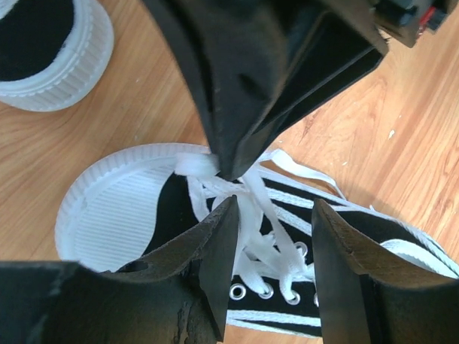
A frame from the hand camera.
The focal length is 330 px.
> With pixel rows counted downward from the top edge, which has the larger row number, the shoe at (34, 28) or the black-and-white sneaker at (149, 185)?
The black-and-white sneaker.
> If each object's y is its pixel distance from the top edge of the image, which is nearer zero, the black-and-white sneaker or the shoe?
The shoe.
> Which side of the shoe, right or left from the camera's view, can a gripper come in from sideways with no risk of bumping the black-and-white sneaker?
Left.
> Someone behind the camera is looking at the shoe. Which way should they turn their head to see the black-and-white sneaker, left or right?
Right.
